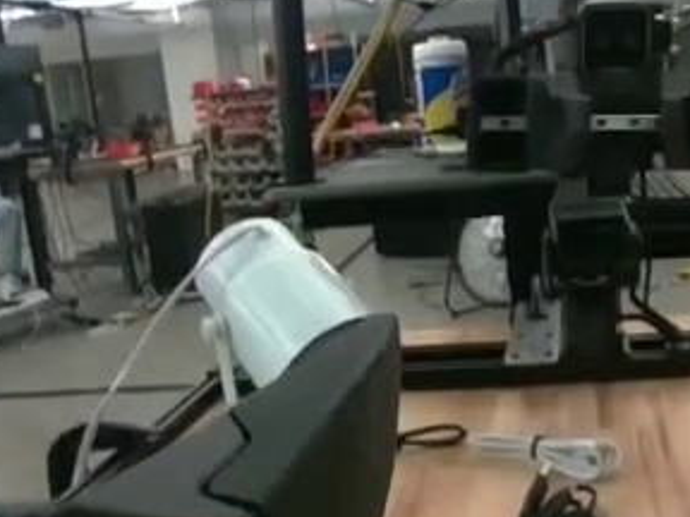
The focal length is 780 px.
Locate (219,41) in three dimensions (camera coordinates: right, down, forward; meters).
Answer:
(-0.765, -1.362, 5.006)

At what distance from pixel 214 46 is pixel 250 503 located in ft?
17.059

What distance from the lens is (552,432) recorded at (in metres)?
0.657

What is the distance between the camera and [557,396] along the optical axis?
2.381ft

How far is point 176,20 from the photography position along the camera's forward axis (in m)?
5.016

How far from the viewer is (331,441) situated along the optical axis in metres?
0.076

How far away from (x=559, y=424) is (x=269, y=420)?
2.080ft

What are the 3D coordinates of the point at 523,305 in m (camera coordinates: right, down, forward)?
(0.194, 0.051, 0.826)

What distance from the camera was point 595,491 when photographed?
553 mm

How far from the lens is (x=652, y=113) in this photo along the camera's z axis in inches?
18.72

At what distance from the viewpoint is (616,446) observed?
2.018 ft

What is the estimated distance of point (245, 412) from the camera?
0.257 ft

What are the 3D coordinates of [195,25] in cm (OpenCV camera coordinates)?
(-91.2, -146.6, 501.8)

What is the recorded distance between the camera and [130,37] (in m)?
4.982
